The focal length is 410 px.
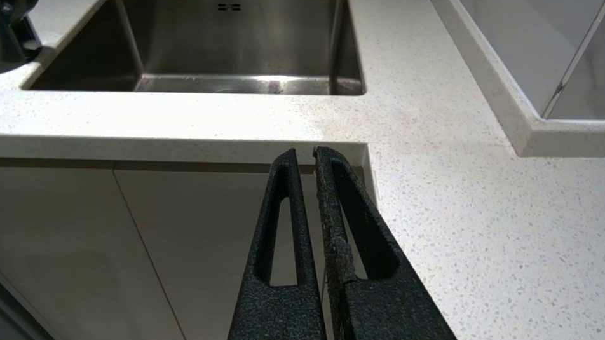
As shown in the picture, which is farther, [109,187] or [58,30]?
[58,30]

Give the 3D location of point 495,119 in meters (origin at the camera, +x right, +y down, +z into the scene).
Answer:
(0.248, -0.065, 0.541)

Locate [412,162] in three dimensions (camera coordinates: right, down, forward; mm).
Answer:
(126, -9, 479)

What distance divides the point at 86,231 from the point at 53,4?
0.47 metres

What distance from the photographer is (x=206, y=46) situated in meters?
0.93

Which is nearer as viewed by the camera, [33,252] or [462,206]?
[462,206]

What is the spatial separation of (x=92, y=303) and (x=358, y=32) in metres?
0.76

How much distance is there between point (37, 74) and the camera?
606mm

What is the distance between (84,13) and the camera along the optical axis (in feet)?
2.46

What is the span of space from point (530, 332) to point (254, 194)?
1.210 feet

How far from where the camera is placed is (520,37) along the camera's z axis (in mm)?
519

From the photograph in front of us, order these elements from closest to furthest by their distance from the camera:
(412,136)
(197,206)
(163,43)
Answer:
(412,136) → (197,206) → (163,43)

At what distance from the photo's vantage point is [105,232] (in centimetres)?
66.2

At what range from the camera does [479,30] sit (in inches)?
24.76

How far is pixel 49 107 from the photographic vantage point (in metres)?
0.54

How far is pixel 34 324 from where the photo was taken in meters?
0.92

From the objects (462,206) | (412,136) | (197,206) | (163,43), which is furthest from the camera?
(163,43)

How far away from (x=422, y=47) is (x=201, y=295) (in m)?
0.61

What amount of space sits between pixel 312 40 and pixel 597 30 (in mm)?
603

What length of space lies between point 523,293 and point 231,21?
76.8cm

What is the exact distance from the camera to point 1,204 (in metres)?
0.61

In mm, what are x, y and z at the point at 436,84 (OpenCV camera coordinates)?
(191, -123, 598)
